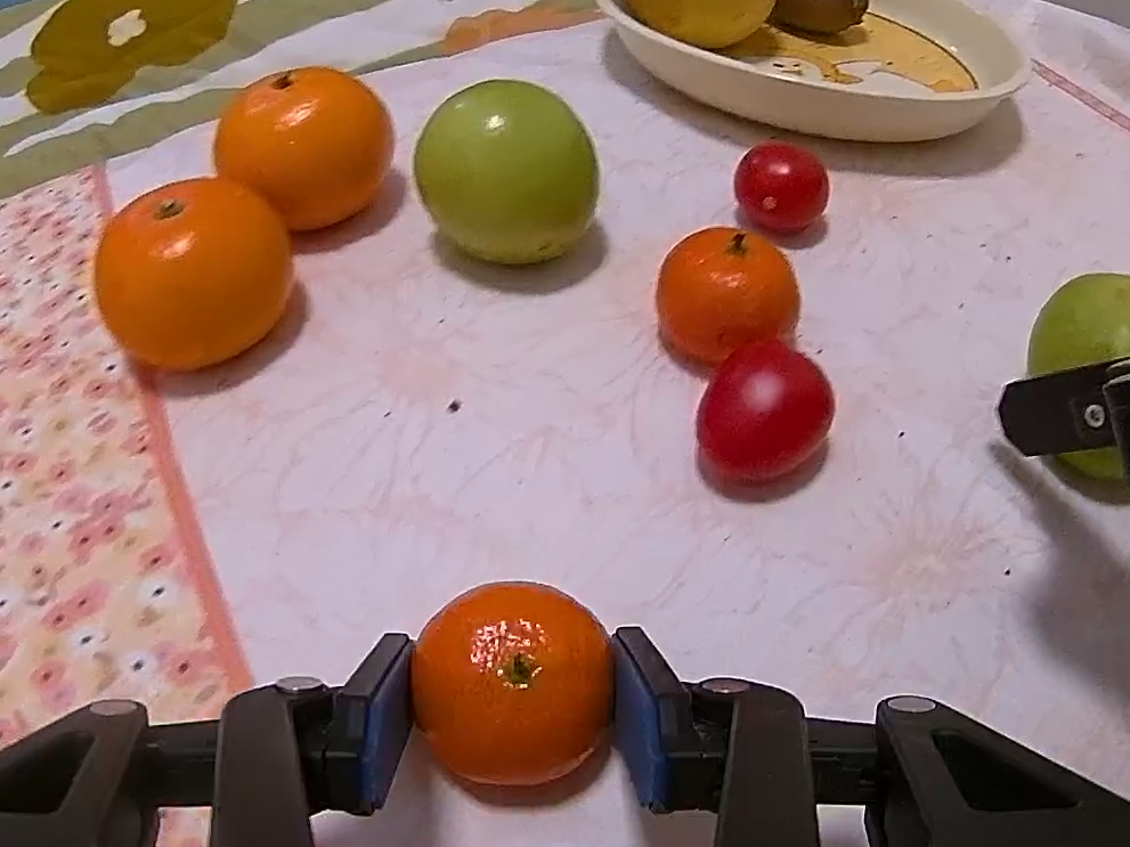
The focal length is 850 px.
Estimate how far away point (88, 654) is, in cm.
17.2
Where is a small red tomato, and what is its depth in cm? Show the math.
Position in the image: (767, 402)
Endpoints: (708, 385), (818, 446)
Size in the image = √((818 - 708)² + (446 - 385)²) = 126 px
Real size ≈ 2.9 cm
Distance from the camera = focal length × real size / size in the image = 850 × 2.9 / 126 = 19.6 cm
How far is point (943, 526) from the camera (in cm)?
18.4
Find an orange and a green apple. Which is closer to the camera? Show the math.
Orange: at (514, 665), depth ≈ 13.4 cm
Green apple: at (507, 171), depth ≈ 22.0 cm
Comparison: 13.4 < 22.0
Answer: orange
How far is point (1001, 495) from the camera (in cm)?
18.8
